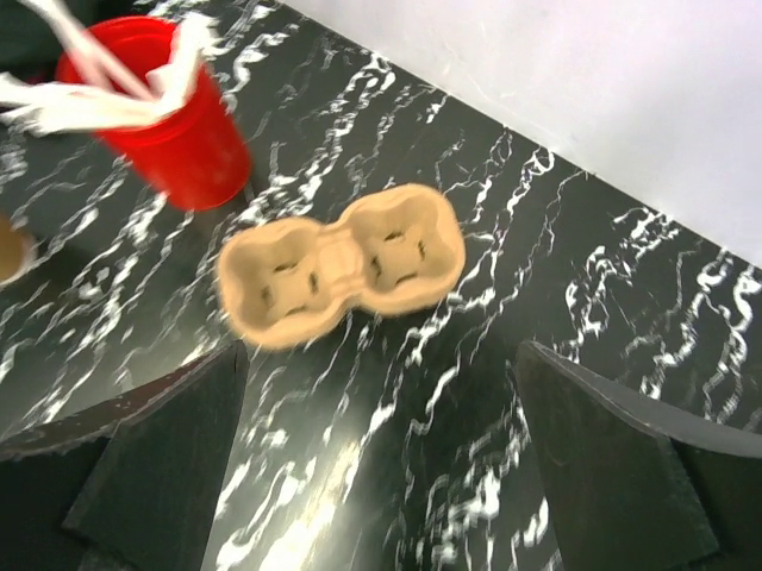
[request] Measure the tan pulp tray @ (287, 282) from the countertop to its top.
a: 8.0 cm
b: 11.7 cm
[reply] a
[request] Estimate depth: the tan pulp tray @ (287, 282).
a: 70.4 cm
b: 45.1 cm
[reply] b
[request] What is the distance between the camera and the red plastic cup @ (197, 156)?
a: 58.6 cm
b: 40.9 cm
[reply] b
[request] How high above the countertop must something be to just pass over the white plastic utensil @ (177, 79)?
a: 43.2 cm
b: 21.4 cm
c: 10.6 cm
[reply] b
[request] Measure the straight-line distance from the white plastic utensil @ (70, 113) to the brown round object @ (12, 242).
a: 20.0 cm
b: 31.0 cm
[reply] a
